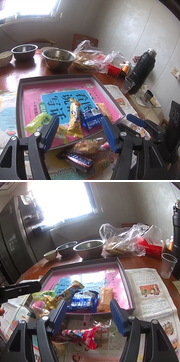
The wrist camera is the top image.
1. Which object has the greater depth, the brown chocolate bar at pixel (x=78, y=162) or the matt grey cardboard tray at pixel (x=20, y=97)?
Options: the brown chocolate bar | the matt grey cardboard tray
the matt grey cardboard tray
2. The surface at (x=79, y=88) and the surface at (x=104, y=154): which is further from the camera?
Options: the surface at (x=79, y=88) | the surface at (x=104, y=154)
the surface at (x=79, y=88)
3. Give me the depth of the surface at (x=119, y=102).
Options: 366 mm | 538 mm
366 mm
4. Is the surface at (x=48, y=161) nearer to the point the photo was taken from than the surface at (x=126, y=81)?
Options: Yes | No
Yes
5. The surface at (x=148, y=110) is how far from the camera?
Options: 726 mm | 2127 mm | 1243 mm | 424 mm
424 mm
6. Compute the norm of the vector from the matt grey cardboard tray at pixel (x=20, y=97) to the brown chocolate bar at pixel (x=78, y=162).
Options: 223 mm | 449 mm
223 mm
